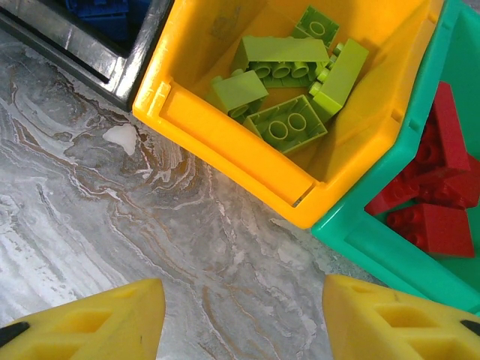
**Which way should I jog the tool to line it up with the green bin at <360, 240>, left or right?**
right

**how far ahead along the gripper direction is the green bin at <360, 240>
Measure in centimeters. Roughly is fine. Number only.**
6

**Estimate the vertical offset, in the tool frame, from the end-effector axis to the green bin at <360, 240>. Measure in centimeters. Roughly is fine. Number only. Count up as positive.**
-3

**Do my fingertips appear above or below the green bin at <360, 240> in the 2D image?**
below

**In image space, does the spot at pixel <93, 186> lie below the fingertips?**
no

